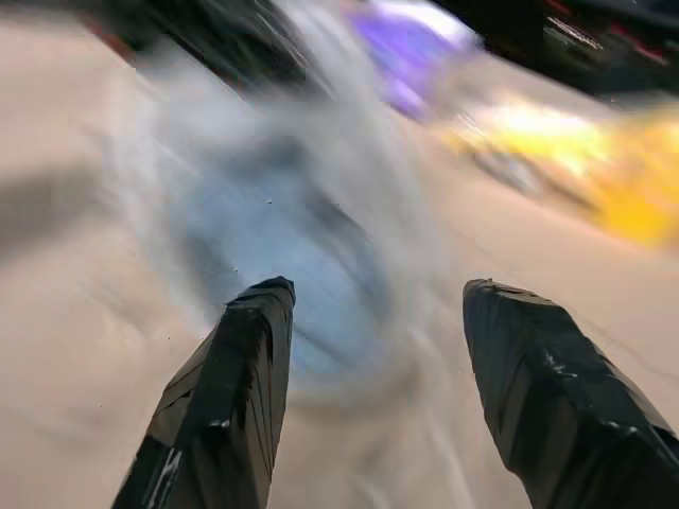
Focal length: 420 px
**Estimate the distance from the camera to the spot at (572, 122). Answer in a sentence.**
Measured from the camera, the spot at (572, 122) is 0.302 meters away.

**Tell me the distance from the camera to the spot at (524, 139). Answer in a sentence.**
The depth at the spot at (524, 139) is 0.315 meters.

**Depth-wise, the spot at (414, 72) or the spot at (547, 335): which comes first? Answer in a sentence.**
Of the two, the spot at (414, 72) and the spot at (547, 335), the one nearest the camera is the spot at (547, 335).

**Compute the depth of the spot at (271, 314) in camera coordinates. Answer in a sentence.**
The photo places the spot at (271, 314) at a depth of 0.076 meters.

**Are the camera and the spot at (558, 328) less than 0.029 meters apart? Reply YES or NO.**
NO

